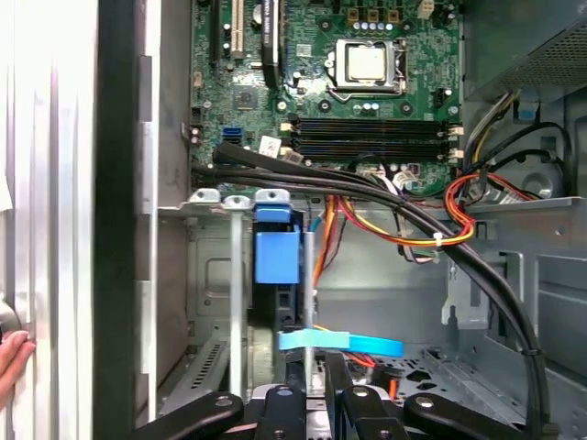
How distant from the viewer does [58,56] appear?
1.104 ft

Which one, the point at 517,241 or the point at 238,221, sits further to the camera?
the point at 517,241

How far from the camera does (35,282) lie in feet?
1.097

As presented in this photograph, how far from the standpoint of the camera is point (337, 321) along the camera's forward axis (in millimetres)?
342

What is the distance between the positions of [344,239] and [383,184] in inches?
2.86

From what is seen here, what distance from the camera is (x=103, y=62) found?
167mm

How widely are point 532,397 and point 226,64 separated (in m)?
0.337

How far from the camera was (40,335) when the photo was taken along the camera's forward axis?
0.334 m

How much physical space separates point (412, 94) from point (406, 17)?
7.2 centimetres

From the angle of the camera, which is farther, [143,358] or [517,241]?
[517,241]

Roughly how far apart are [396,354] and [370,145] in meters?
0.194

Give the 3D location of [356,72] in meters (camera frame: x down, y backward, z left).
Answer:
(-0.136, -0.324, -0.056)

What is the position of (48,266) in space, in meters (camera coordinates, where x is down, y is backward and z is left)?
(0.039, -0.335, 0.229)

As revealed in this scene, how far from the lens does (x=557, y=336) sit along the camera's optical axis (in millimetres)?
272

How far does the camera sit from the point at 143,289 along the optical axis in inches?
6.79

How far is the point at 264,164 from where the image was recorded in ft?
0.843

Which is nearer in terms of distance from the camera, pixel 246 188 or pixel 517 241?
pixel 517 241
